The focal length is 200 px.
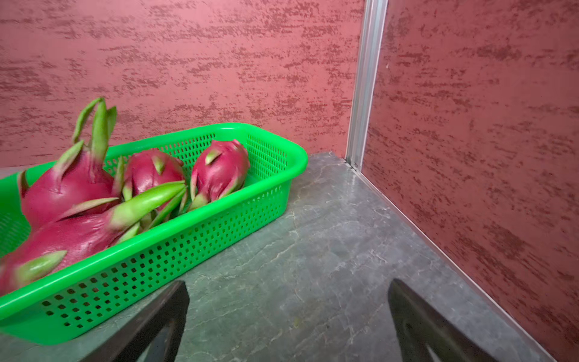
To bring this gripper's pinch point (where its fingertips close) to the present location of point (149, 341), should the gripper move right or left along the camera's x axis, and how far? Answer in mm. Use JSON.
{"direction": "left", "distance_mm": 49}

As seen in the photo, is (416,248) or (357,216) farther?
(357,216)

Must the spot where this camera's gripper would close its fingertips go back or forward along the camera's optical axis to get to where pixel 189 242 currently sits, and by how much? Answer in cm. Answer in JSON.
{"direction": "forward", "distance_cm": 12.6}

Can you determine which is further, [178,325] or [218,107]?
[218,107]

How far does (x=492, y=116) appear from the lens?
0.244 metres

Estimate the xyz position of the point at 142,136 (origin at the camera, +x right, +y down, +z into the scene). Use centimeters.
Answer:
(-30.7, -8.1, 43.4)

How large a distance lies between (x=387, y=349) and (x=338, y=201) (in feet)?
0.681

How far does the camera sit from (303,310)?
0.214m

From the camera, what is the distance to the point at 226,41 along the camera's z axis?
389mm

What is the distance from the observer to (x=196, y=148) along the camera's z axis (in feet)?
1.379

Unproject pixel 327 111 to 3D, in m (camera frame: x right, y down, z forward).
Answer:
(0.100, -0.149, 0.495)

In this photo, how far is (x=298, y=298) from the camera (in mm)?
226

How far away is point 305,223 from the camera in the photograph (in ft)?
1.049

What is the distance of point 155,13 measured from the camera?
34.9 cm

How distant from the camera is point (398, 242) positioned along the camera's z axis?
11.27 inches

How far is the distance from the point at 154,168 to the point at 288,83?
306mm

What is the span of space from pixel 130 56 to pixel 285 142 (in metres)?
0.320

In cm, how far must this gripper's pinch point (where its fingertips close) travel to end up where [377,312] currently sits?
17.0

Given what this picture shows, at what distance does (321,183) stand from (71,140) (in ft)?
1.697

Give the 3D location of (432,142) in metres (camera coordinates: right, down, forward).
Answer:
(0.237, -0.052, 0.328)

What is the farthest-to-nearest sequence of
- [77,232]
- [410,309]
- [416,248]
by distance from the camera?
1. [416,248]
2. [77,232]
3. [410,309]

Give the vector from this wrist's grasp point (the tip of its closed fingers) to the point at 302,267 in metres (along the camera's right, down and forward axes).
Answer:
(0.021, 0.056, 0.161)

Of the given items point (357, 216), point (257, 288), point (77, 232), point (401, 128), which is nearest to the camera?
point (77, 232)

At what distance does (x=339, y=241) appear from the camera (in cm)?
29.0

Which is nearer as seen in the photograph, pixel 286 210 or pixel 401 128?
pixel 286 210

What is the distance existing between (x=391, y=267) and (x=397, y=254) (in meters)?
0.024

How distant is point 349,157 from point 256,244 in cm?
36.2
